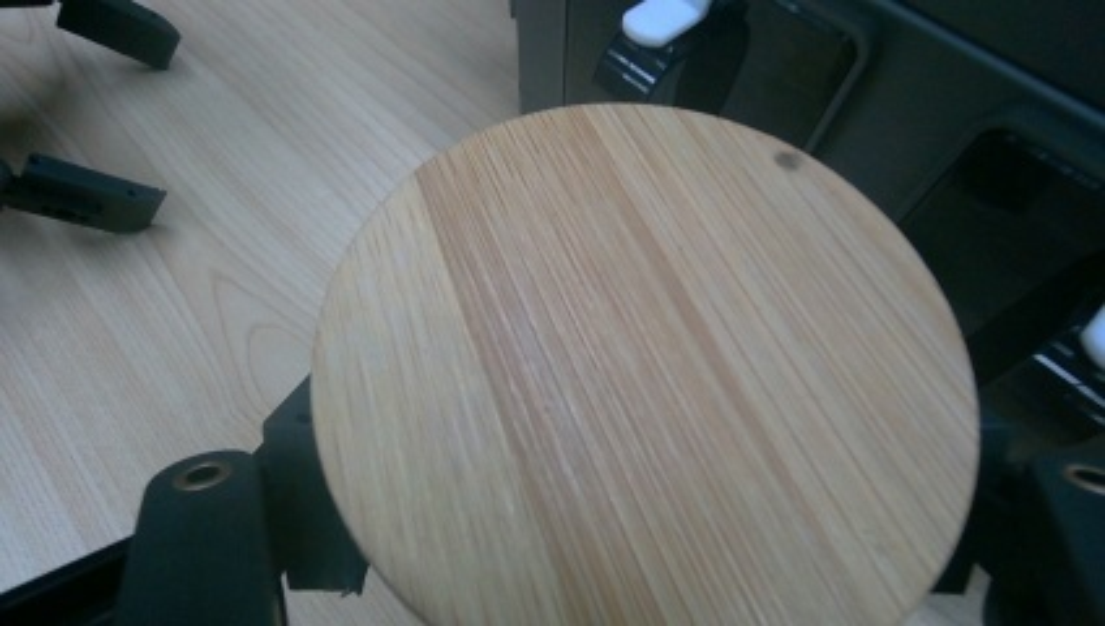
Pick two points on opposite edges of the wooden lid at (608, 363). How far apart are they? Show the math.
Physical size ≈ 7.6 cm
Endpoints: (314, 363), (968, 363)
Size in pixels = 968 - 314 = 654 px
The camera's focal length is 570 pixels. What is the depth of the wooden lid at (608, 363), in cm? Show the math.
Depth = focal length * physical size / size in pixels = 570 * 7.6 / 654 = 6.6 cm
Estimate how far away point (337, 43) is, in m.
0.27
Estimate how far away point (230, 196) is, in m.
0.22
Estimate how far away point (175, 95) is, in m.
0.25
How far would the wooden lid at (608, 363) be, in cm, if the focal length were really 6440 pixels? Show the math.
Depth = focal length * physical size / size in pixels = 6440 * 7.6 / 654 = 74.8 cm
